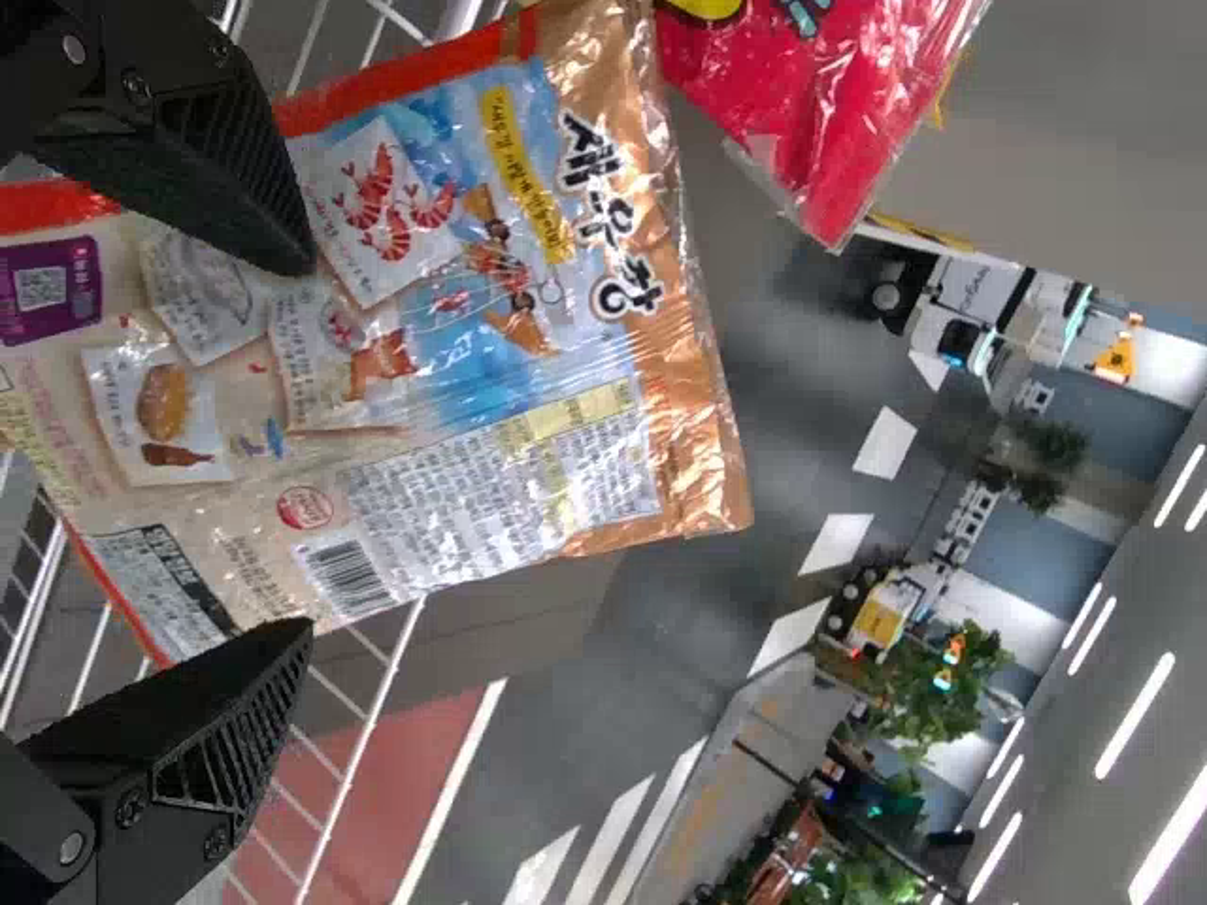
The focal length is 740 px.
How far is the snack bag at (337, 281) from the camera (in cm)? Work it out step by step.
Real size ≈ 14.5 cm
Opposite edges: (293, 99), (415, 595)
Size in the image = √((415 − 293)² + (595 − 99)²) = 511 px
Depth = focal length × real size ÷ size in the image = 740 × 14.5 ÷ 511 = 21.0 cm
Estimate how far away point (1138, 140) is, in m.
1.034
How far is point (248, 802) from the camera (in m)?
0.139
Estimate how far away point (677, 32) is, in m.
0.187
